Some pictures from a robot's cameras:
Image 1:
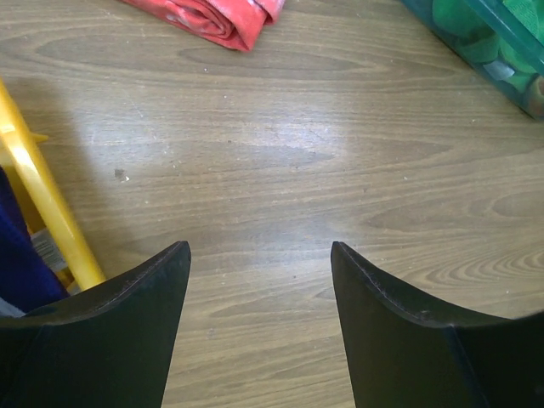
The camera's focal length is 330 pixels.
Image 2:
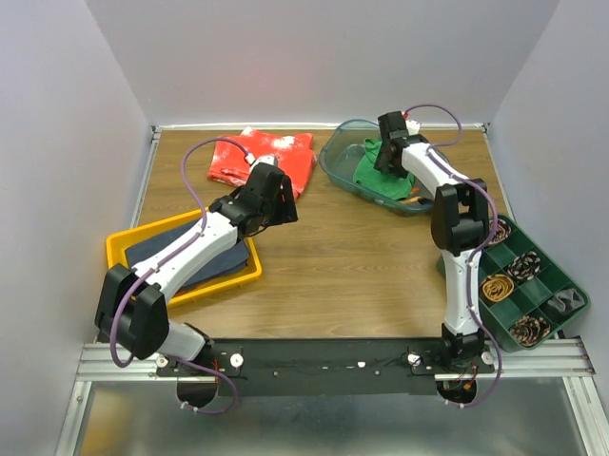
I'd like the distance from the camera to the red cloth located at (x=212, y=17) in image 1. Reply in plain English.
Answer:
Depth: 231 millimetres.
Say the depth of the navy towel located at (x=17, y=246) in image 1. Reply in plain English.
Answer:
That's 189 millimetres.
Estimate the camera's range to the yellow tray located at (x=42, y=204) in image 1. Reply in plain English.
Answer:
Roughly 187 millimetres.
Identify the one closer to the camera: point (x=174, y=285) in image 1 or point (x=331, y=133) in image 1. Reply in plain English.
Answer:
Point (x=174, y=285) in image 1, I think.
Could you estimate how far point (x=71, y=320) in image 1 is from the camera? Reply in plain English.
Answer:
It's about 65 millimetres away.
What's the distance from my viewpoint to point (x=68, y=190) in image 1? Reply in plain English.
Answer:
Roughly 245 millimetres.
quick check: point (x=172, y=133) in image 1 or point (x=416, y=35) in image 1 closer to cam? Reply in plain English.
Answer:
Point (x=172, y=133) in image 1.
